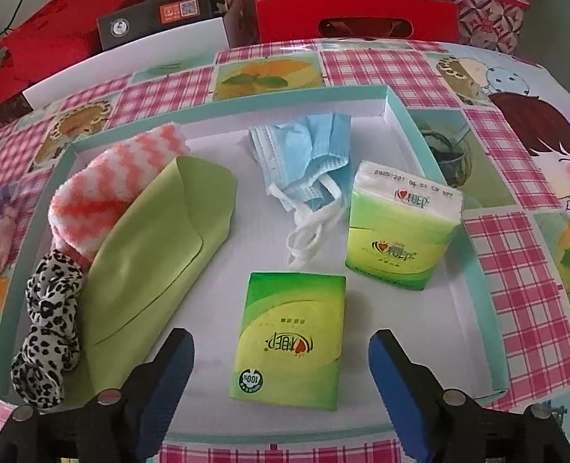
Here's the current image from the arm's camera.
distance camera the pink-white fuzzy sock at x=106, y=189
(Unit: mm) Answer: The depth is 161 mm.
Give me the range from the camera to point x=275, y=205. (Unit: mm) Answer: Roughly 207 mm.
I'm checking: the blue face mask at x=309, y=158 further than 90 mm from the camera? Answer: yes
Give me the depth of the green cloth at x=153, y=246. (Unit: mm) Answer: The camera is 179 mm from the green cloth at x=153, y=246.
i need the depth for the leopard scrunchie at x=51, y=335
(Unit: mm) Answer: 133 mm or so.
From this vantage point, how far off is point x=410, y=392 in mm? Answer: The camera is 73 mm from point x=410, y=392.
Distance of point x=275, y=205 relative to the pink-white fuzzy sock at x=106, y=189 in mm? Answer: Close to 106 mm.
